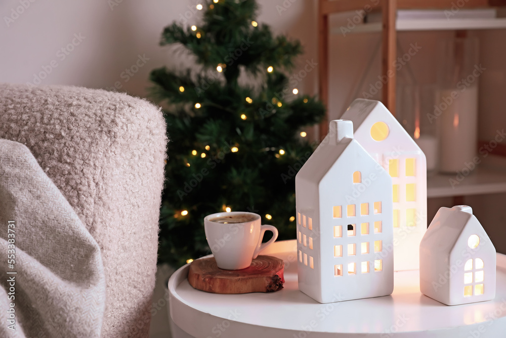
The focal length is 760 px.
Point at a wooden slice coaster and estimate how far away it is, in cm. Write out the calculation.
Location: (238, 278)
Edges: (188, 277), (282, 275)
Span in the image = √((282 − 188)² + (277 − 275)²) = 94 px
Physical span ≈ 11.1 cm
Depth = focal length × physical span ÷ span in the image = 760 × 11.1 ÷ 94 = 89.7 cm
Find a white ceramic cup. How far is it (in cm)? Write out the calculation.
Location: (236, 239)
Edges: (207, 240), (277, 237)
Span in the image = √((277 − 207)² + (240 − 237)²) = 70 px
Physical span ≈ 8.3 cm
Depth = focal length × physical span ÷ span in the image = 760 × 8.3 ÷ 70 = 90.1 cm
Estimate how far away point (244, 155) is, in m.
1.364
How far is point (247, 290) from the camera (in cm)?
88.4
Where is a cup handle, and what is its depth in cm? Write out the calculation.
Location: (268, 242)
Edges: (253, 259), (273, 226)
Span in the image = √((273 − 253)² + (259 − 226)²) = 39 px
Physical span ≈ 4.7 cm
Depth = focal length × physical span ÷ span in the image = 760 × 4.7 ÷ 39 = 91.6 cm
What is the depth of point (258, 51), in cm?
137.2
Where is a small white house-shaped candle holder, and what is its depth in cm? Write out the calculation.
Location: (344, 222)
Edges: (339, 120), (347, 299)
Span in the image = √((347 − 339)² + (299 − 120)²) = 179 px
Physical span ≈ 20.0 cm
Depth = focal length × physical span ÷ span in the image = 760 × 20.0 ÷ 179 = 84.9 cm
